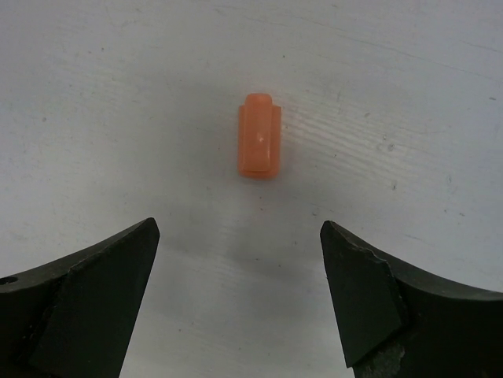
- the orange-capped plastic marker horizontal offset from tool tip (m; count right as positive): 0.010
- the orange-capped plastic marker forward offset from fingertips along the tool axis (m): 0.053
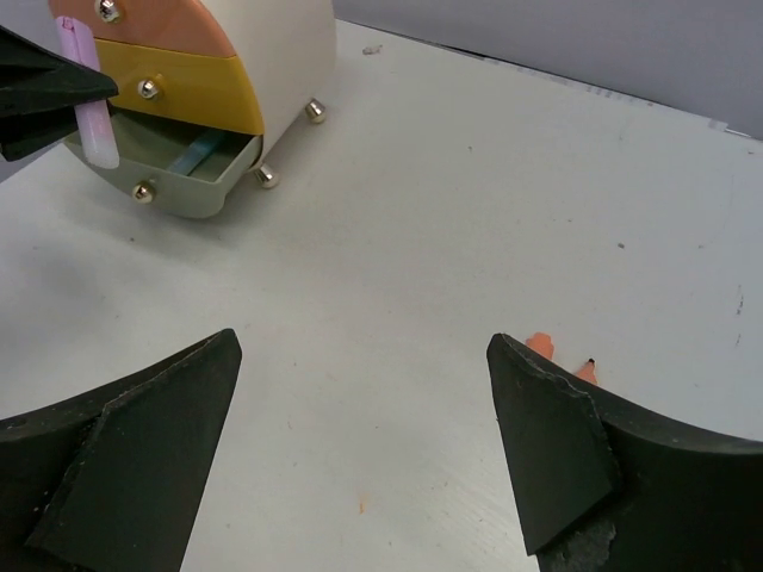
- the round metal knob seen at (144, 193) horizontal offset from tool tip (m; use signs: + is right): -0.244
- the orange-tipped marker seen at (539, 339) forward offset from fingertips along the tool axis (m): 0.139
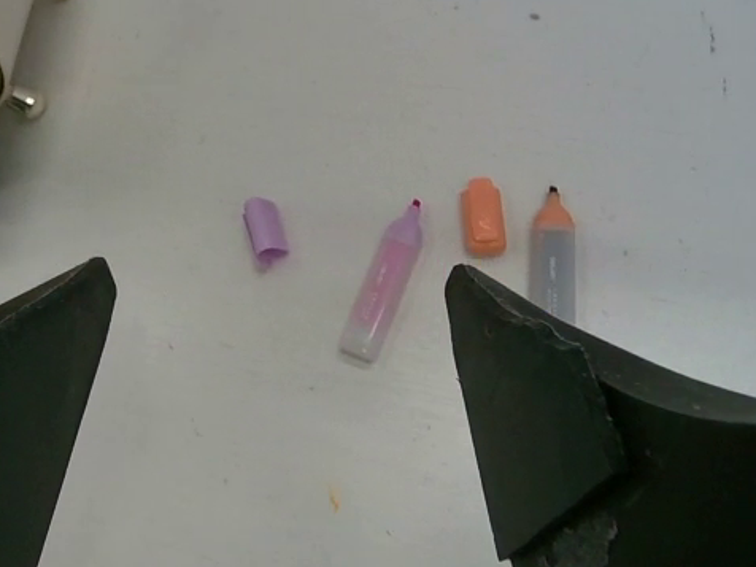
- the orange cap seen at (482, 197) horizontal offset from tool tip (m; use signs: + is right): 0.112
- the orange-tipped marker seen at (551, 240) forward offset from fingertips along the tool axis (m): 0.131
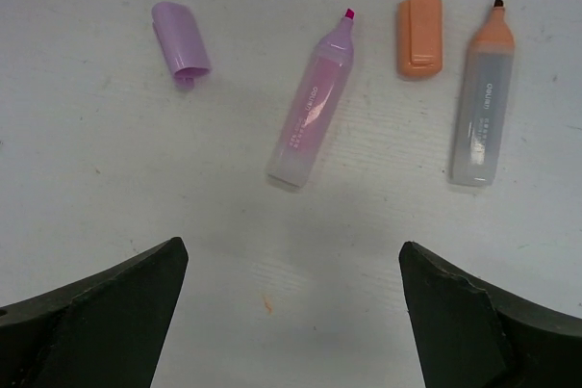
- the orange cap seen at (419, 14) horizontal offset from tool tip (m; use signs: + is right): 0.065
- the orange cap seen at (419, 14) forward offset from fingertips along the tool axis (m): 0.126
